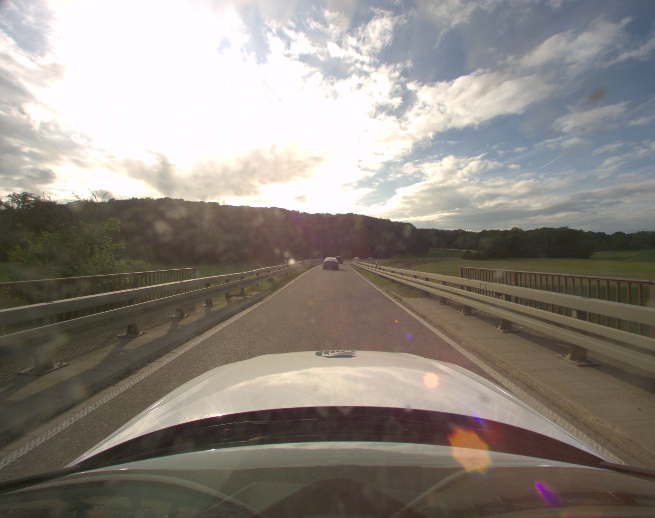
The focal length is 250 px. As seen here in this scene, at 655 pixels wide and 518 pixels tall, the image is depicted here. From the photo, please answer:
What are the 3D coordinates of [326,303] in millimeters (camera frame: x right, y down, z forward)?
(-182, 1416, 7707)

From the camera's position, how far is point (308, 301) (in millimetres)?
8011

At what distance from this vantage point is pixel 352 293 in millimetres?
9695

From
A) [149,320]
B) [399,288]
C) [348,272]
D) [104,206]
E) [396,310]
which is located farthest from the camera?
[348,272]

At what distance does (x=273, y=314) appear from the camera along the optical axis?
6215 millimetres

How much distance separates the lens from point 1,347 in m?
2.53

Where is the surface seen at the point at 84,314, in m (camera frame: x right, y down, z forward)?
(-3.33, 0.76, 3.30)

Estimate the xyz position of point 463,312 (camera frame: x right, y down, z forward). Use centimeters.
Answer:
(305, 125, 567)

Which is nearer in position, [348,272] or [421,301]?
[421,301]

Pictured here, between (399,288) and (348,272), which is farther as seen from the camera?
(348,272)

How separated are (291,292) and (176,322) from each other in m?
5.09

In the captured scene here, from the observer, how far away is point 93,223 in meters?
12.0

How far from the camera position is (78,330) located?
3.21m

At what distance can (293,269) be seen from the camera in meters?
21.1

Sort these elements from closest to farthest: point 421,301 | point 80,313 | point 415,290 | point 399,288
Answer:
point 80,313 < point 421,301 < point 415,290 < point 399,288

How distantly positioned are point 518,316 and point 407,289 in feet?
21.2

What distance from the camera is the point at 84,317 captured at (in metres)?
3.29

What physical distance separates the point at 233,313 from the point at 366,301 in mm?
3984

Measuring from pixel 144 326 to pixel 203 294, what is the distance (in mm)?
1643

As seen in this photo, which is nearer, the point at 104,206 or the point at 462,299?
the point at 462,299

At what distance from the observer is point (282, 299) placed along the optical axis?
8372 mm

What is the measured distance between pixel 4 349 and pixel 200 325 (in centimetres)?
267

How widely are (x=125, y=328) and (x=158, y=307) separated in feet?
2.23
